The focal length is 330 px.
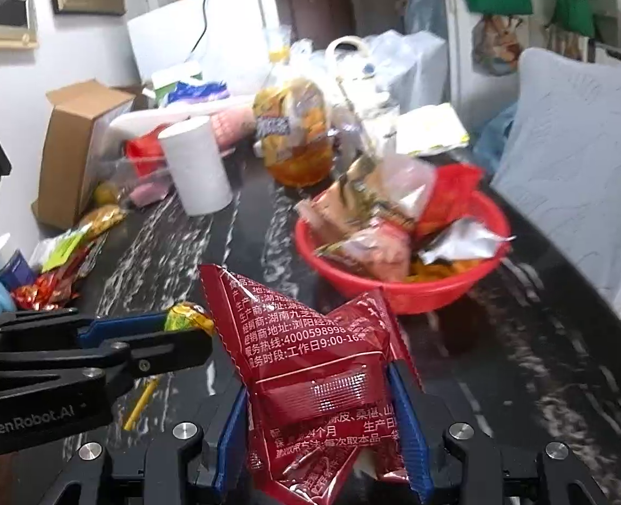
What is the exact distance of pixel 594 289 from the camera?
0.766 feet

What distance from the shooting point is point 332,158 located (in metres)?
0.475

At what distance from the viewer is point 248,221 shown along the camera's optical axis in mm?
419

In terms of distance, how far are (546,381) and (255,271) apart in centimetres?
28.3

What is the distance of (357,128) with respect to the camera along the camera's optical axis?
0.390 m

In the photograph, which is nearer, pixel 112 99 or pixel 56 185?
pixel 56 185

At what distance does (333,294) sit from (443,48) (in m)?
0.583

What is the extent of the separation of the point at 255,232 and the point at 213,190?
0.104m

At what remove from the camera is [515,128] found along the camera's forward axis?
22.39 inches

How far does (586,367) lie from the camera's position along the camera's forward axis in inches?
7.01

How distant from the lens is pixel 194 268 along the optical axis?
361mm

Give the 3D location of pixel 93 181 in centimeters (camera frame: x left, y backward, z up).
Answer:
(41.9, -53.7, 14.4)

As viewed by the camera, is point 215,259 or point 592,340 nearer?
point 592,340

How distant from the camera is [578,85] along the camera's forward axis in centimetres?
41.1

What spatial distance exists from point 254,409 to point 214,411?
20mm

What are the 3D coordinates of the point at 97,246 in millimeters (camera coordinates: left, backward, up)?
(344, -459, 16)

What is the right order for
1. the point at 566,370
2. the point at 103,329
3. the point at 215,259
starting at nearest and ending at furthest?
the point at 103,329, the point at 566,370, the point at 215,259

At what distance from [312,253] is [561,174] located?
52.2cm

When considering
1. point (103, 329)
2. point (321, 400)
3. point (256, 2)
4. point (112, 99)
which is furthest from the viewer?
point (256, 2)

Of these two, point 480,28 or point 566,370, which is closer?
point 566,370

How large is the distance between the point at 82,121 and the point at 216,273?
0.512 m

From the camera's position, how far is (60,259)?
37.6 cm

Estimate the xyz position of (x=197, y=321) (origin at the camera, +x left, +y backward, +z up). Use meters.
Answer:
(0.054, -0.151, -0.032)
